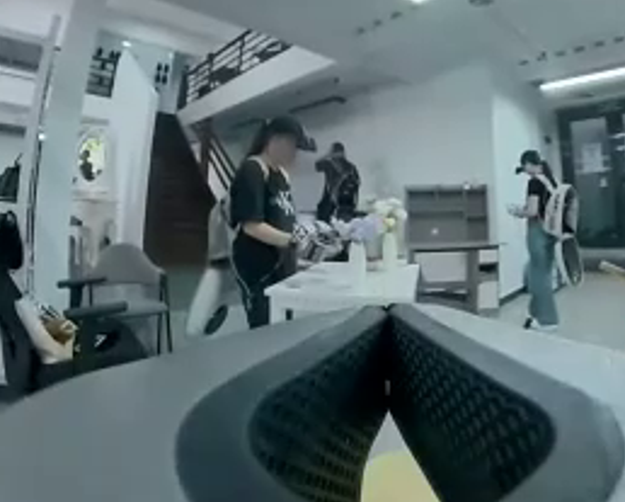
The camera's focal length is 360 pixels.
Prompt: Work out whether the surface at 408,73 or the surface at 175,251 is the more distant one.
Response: the surface at 175,251

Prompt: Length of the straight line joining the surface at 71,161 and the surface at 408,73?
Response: 3.6 meters

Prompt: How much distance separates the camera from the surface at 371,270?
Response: 2.0 meters

